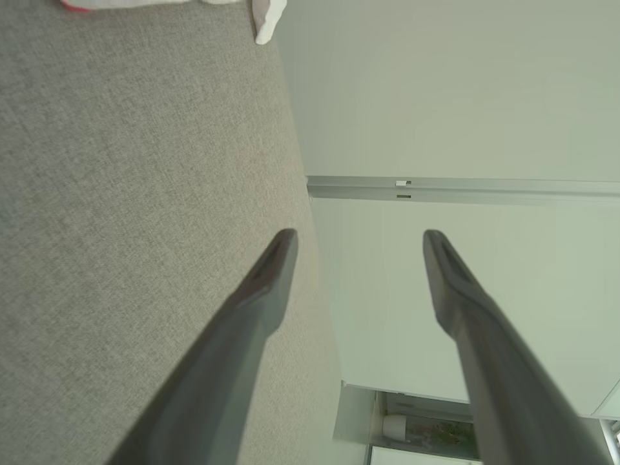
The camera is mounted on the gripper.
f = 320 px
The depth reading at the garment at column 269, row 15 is 263 millimetres.
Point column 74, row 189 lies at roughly 144 millimetres from the camera.
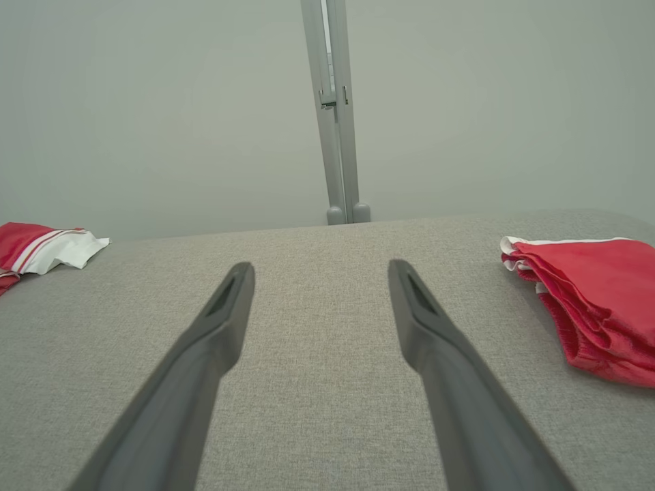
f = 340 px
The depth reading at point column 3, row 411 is 269 millimetres.
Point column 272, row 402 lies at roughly 255 millimetres from the camera.
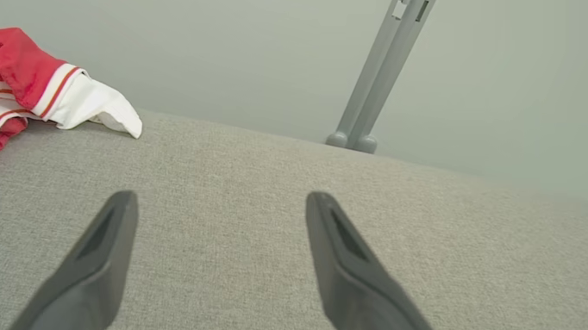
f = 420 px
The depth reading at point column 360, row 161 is 485 millimetres.
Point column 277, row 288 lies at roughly 281 millimetres from the camera.
